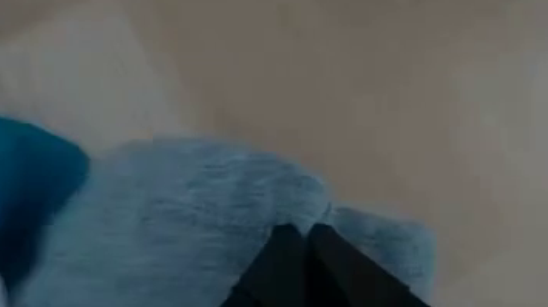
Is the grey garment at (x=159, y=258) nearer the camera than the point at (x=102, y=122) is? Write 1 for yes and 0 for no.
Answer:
1
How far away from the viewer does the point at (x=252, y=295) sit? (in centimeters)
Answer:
7.2 centimeters
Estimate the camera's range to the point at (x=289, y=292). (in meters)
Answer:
0.073 meters
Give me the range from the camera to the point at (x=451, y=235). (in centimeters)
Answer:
16.5 centimeters
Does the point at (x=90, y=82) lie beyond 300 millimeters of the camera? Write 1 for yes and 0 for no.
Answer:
0
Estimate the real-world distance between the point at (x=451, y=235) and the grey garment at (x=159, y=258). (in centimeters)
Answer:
9.4 centimeters
